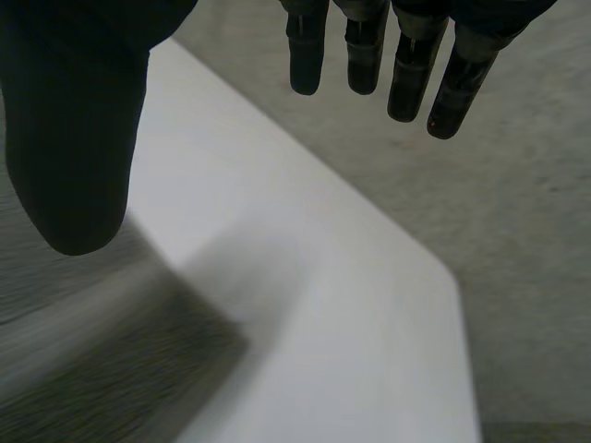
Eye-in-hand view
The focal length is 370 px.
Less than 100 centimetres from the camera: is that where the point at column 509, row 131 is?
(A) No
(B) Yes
B
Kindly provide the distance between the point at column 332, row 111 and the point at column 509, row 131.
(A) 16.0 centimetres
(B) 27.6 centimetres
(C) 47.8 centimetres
B
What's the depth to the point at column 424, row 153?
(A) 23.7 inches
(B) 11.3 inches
A
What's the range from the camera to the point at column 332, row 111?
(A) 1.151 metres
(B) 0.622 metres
B
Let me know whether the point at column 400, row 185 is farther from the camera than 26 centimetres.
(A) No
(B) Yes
B
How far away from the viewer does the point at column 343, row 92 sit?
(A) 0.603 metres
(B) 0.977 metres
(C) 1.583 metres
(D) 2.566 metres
A
